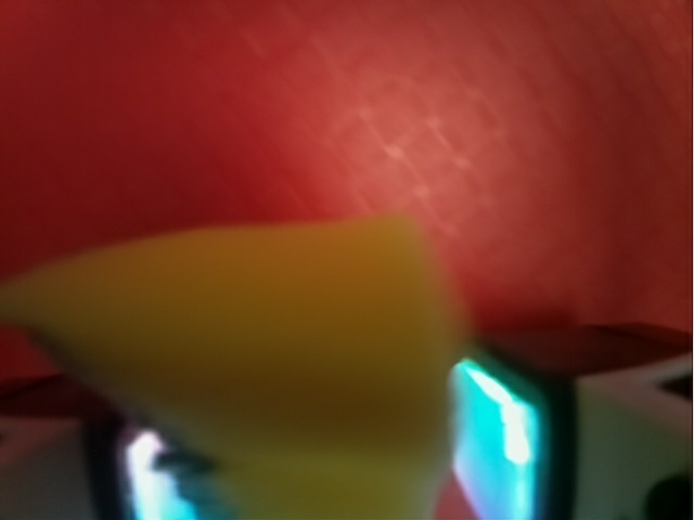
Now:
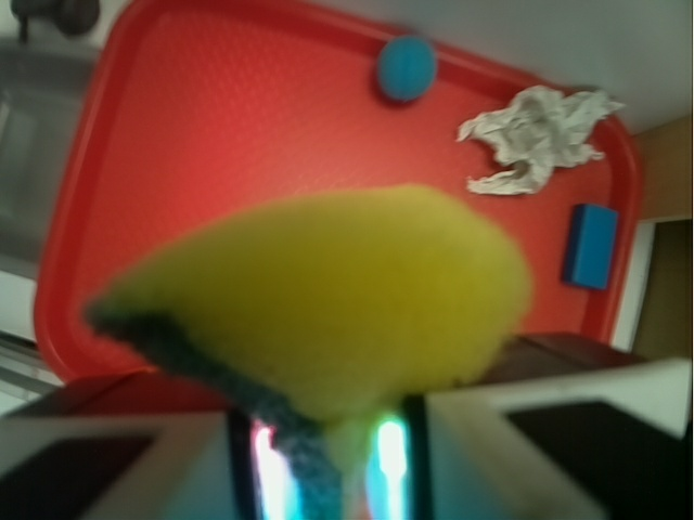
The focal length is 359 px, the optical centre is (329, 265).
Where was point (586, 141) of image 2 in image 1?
out of view
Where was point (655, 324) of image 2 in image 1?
out of view
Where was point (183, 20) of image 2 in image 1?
out of view
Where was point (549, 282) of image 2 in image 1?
out of view
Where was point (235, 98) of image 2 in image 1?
out of view
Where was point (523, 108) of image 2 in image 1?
out of view
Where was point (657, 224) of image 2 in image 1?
out of view
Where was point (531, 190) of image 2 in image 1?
out of view
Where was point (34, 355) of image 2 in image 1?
out of view
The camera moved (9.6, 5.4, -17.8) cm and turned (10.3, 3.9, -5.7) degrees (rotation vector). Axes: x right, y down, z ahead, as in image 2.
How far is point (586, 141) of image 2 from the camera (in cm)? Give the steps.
In image 1: out of view, so can't triangulate
Estimated depth ≈ 27.5 cm
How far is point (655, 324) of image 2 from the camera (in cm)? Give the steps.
In image 1: out of view, so can't triangulate
Estimated depth ≈ 27.0 cm
